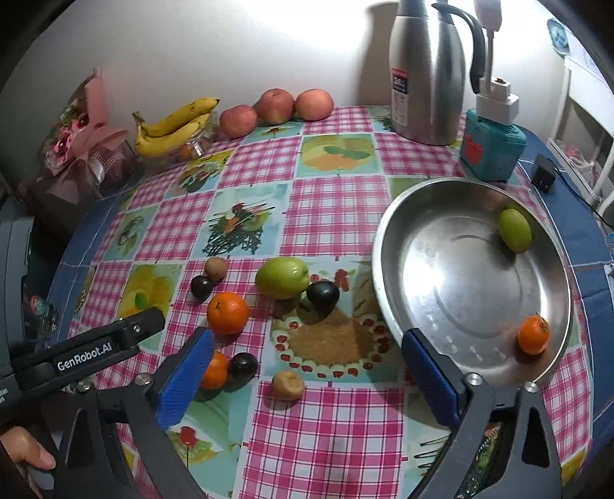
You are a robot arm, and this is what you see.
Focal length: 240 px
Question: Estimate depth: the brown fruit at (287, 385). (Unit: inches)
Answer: 6.2 inches

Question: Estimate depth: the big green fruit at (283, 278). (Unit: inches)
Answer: 7.5 inches

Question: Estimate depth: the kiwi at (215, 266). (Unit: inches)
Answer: 9.0 inches

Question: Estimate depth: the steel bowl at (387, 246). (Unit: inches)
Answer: 7.8 inches

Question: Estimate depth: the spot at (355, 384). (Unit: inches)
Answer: 6.6 inches

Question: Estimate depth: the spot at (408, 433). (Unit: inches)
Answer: 5.2 inches

